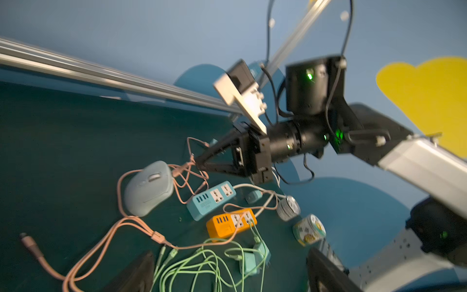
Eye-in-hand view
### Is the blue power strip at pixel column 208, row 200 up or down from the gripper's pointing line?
down

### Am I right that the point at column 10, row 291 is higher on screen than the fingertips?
No.

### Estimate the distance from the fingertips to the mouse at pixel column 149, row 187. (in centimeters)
19.7

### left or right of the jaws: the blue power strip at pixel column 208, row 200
left

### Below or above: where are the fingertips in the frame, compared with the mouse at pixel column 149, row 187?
Below.

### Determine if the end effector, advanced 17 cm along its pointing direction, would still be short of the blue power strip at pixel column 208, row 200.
Yes.

